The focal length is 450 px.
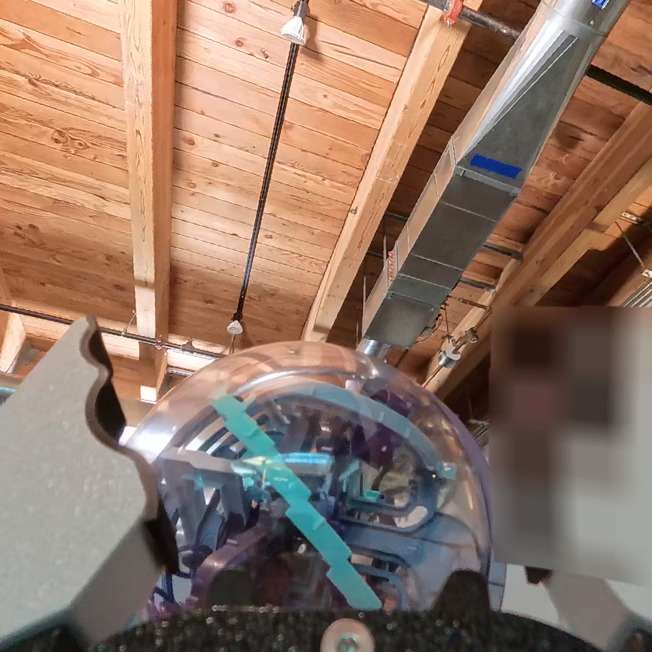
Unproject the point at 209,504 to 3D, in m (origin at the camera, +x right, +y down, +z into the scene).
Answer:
(-0.035, 0.054, 0.134)

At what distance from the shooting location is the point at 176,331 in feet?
13.41

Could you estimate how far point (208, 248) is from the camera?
331.7 cm

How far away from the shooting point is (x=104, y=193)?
3045mm

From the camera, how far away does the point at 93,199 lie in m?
3.10

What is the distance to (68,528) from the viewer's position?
0.07 metres

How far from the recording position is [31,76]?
8.316 feet

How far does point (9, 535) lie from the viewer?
0.07 meters

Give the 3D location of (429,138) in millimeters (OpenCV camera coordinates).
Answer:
(604, -1067, 2572)

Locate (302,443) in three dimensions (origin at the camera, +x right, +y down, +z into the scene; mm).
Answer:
(-7, 38, 143)

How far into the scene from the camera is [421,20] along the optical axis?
2.16 meters

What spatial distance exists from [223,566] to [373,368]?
83mm

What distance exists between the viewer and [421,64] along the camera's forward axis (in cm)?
197.8
